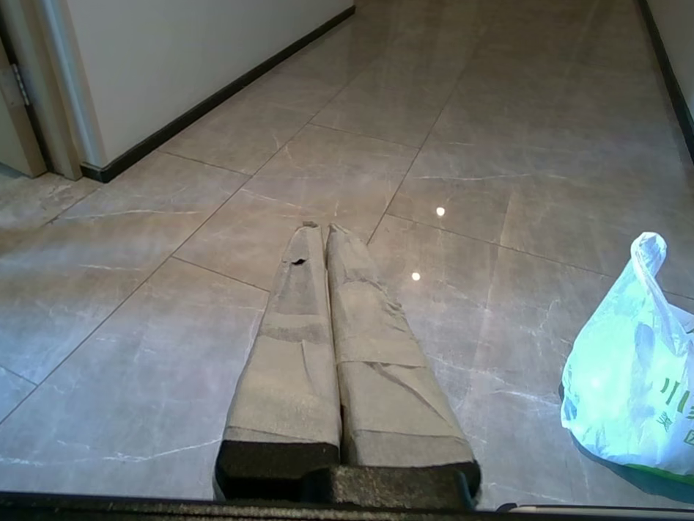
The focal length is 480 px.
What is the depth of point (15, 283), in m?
1.079
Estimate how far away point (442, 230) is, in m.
1.255
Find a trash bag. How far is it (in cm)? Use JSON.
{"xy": [652, 381], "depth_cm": 70.3}
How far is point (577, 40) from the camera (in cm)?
254.2
